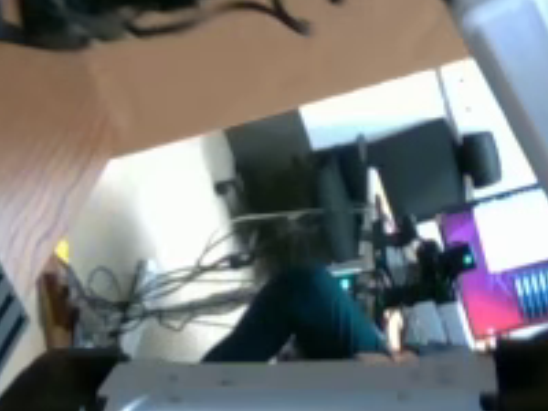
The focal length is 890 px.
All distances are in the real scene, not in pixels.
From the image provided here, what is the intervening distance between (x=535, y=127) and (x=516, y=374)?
0.415ft

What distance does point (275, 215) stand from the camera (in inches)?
135.14

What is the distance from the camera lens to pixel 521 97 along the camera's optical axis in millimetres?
349

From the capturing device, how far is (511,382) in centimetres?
41.4

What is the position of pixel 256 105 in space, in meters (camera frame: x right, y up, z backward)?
(-0.022, 0.107, -0.966)

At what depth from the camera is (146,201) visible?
284.6 cm

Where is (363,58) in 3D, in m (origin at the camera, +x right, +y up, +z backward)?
(0.089, 0.150, -0.931)

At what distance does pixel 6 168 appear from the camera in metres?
0.742

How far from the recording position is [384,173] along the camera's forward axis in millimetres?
3432

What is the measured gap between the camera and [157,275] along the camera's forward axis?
9.065 ft

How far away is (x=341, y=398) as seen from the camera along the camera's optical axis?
0.420m

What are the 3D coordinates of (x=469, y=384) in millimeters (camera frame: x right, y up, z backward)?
(89, -83, -415)

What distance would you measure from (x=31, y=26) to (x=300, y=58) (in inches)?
23.87

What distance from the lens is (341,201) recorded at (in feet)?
10.805
